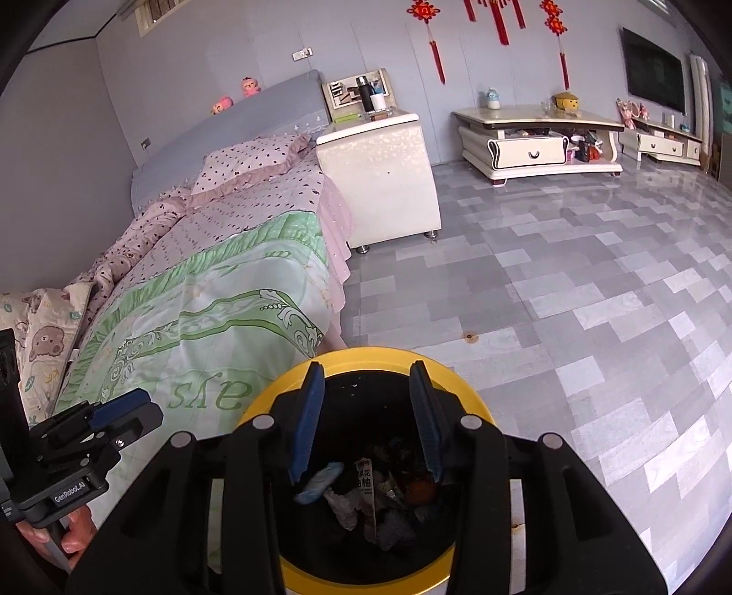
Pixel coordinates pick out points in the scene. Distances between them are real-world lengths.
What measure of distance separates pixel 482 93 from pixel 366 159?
1.581 m

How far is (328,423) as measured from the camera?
1.194 feet

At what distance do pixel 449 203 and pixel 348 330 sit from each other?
41.51 inches

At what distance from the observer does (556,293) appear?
883 millimetres

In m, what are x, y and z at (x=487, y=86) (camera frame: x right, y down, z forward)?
(0.989, -1.727, 1.667)

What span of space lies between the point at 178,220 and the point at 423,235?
5.286 ft

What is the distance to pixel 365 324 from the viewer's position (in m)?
1.046

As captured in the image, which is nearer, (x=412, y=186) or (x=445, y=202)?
(x=412, y=186)

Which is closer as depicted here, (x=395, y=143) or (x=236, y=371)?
(x=236, y=371)

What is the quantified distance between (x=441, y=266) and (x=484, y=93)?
5.763 ft

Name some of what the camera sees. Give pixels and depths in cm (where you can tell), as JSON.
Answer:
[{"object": "orange peel", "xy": [421, 490], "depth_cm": 34.3}, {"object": "blue-white wrapper", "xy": [320, 478]}]

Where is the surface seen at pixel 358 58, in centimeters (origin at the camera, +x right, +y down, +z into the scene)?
(-6.4, -182.6, 157.2)

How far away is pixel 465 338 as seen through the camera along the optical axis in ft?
2.862

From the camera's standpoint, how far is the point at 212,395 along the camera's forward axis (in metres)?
0.346

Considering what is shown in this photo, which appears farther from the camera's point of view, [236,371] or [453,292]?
[453,292]

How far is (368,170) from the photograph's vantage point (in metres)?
1.113

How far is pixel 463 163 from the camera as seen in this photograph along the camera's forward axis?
2.058 meters

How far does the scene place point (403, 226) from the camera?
1299mm
